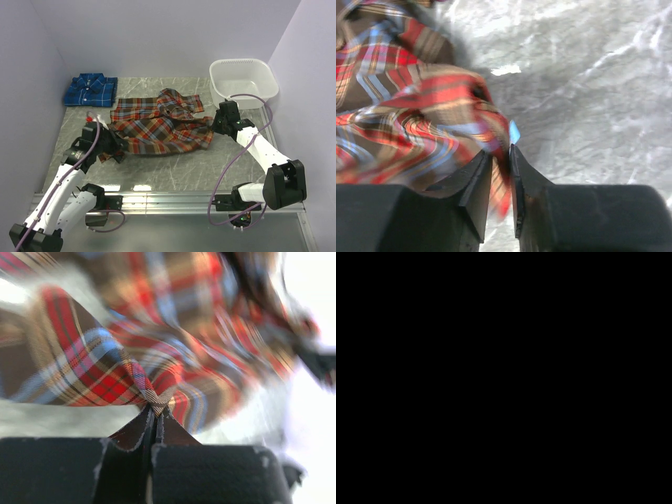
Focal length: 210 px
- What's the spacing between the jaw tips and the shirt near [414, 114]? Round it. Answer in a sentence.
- From the fingertips, the distance to the shirt near [414, 114] comes to 4 inches.
